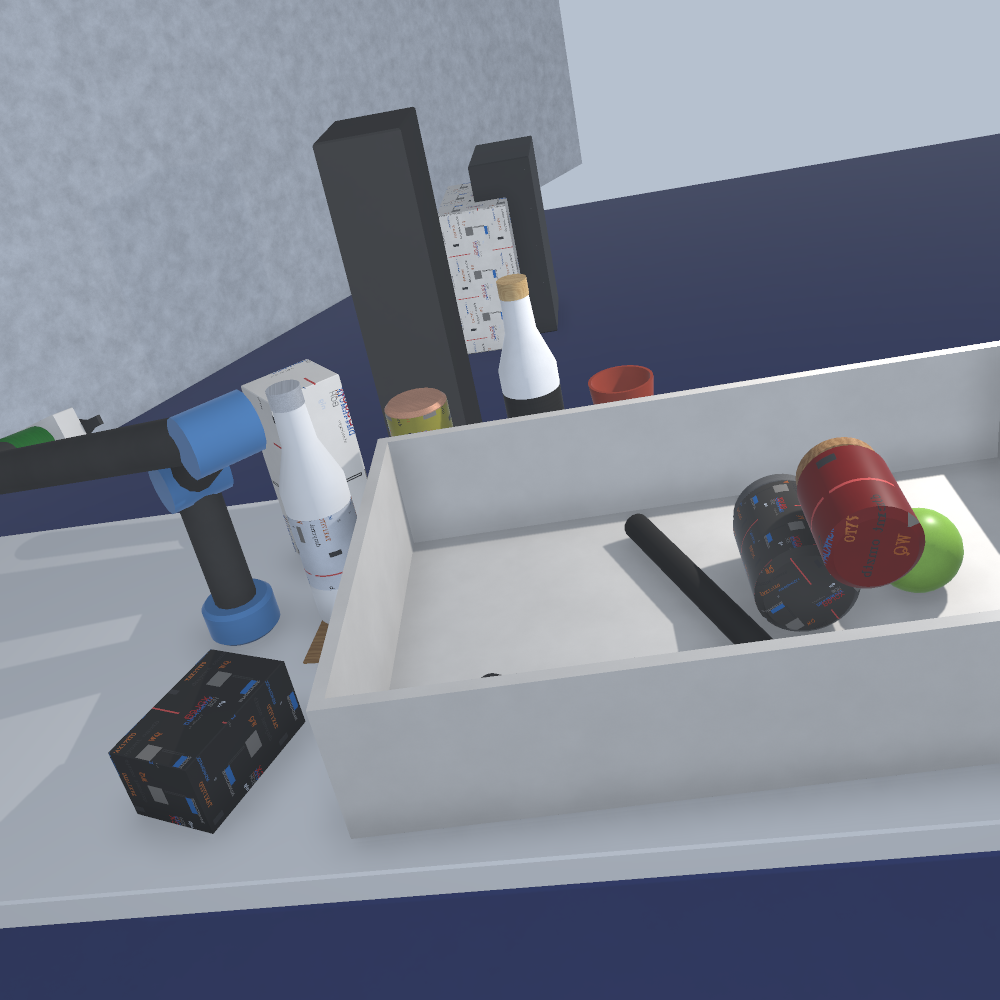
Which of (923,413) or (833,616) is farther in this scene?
(923,413)

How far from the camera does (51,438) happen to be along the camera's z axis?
1.154 m

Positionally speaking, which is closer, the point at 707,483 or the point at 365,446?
the point at 707,483

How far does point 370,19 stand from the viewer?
14.769ft

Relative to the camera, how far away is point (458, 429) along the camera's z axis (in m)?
1.045

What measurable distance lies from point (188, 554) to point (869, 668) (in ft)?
2.502

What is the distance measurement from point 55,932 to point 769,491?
5.116 ft

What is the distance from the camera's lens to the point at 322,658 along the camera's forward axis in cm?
76.1

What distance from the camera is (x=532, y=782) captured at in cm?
74.1

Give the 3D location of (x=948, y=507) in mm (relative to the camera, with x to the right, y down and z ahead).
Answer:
(409, 7, 985)

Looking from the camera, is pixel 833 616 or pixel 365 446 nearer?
pixel 833 616

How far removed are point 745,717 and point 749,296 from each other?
10.768 ft

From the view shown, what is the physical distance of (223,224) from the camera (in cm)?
405.7

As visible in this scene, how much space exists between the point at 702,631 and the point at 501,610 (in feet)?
0.605

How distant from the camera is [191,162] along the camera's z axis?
3901 millimetres

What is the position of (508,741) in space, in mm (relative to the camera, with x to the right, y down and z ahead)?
(6, 162, 723)

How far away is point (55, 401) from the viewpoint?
142.24 inches
